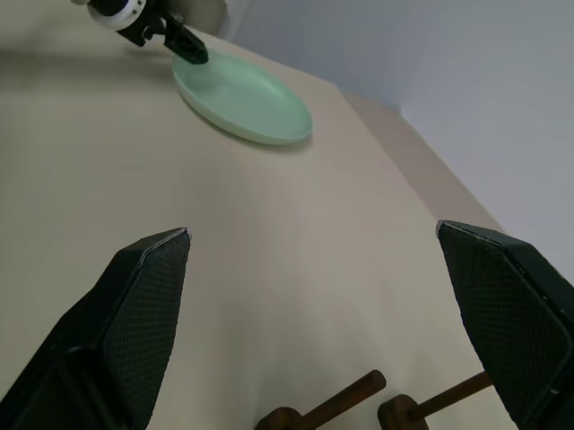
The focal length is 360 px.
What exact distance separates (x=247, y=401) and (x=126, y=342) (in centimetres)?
17.0

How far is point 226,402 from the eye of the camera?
20.3cm

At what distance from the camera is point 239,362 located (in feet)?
0.73

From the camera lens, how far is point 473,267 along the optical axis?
3.27 inches

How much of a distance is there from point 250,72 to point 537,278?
1.720ft

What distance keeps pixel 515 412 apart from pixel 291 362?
0.18 m

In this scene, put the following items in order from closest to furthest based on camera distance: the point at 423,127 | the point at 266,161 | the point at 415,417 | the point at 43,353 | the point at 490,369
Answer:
the point at 43,353, the point at 490,369, the point at 415,417, the point at 266,161, the point at 423,127

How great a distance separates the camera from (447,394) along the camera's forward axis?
218mm

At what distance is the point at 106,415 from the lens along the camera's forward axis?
0.06 m

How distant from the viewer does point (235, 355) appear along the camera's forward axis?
225 millimetres

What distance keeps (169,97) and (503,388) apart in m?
0.42

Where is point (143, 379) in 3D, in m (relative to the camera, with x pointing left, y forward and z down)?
(0.028, 0.070, 0.033)

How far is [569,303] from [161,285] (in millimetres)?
80

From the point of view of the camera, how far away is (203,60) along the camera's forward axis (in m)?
0.43

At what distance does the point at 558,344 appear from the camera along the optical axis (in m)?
0.06

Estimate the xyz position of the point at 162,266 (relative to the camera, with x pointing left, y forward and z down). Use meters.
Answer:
(0.027, 0.081, 0.012)

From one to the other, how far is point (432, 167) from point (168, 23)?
1.667 ft

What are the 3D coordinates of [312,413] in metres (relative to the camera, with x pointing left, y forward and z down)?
(-0.016, 0.178, 0.101)

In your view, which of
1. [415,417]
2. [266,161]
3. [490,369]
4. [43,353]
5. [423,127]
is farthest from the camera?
[423,127]

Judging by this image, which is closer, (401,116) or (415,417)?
(415,417)

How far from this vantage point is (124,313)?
6.3 centimetres

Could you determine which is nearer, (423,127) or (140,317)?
(140,317)

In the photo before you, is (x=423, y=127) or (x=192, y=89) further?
(x=423, y=127)
